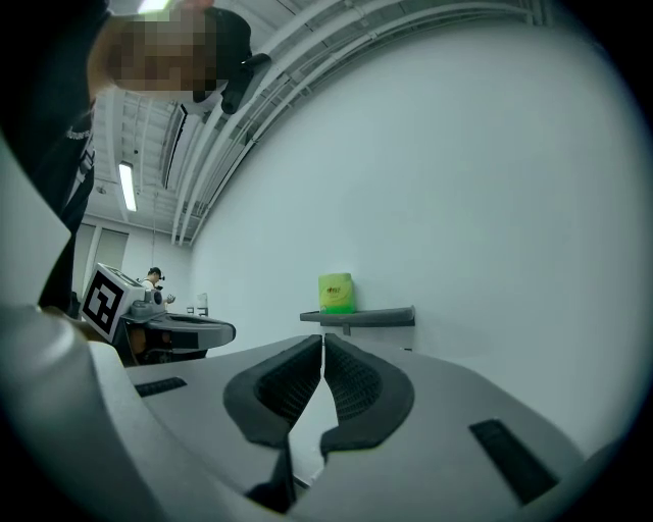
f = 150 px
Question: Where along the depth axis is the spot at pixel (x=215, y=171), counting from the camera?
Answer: 142.0 cm

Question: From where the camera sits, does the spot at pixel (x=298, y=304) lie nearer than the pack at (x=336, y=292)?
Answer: No

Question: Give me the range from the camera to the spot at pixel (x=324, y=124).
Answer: 64.4 cm

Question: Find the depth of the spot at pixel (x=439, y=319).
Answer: 28.5 cm

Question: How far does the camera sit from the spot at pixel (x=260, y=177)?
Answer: 97.6 cm

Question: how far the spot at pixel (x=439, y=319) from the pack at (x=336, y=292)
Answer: 24.9 cm

